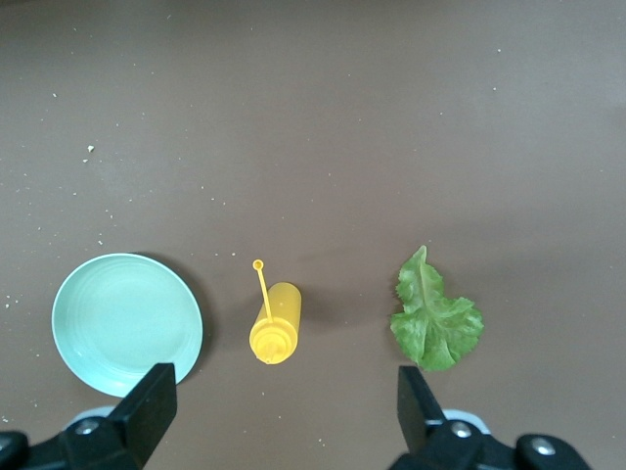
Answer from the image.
What is the depth gap between the gripper fingertips and the mint-green plate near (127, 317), along the approach direction only (inches)? No need to be exact. Answer in JSON. Answer: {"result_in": 13}
Is the yellow squeeze bottle leftward or rightward of the gripper? Answer in JSON. Answer: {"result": "left"}
Need the left-right offset of the mint-green plate wrt the fingertips. Give it in inches. No need to be exact. Answer in JSON. Positive means left. Answer: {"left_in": 9}
